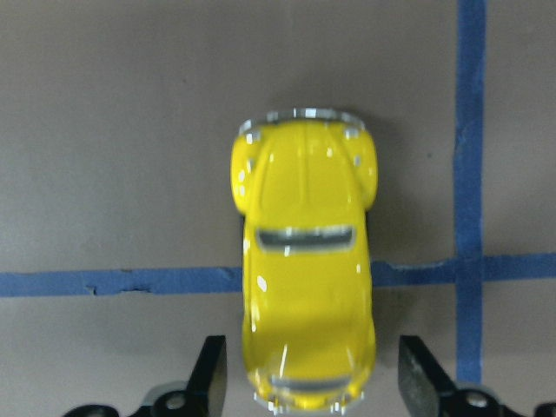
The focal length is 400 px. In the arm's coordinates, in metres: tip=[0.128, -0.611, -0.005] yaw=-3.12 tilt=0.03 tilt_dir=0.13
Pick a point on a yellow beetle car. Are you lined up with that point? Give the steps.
Yellow beetle car: pixel (304, 162)
Spot straight below the gripper: (311, 354)
Gap right in the image ≈ -0.002 m
Gap up in the image ≈ 0.075 m
Image right, in the arm's axes = (cos(yaw), sin(yaw)) = (cos(-3.12), sin(-3.12)) = (-1.000, -0.022)
Image up, in the arm's axes = (-sin(yaw), cos(yaw)) = (0.022, -1.000)
Move = gap right × image right + gap up × image up = -0.002 × (-1.000, -0.022) + 0.075 × (0.022, -1.000) = (0.004, -0.075) m
Goal = tip + move = (0.128, -0.611) + (0.004, -0.075) = (0.132, -0.686) m
Length of the move = √(0.004² + (-0.075)²) = 0.075 m
Lined up (within 0.02 m)? 0.075 ≥ 0.02, so no
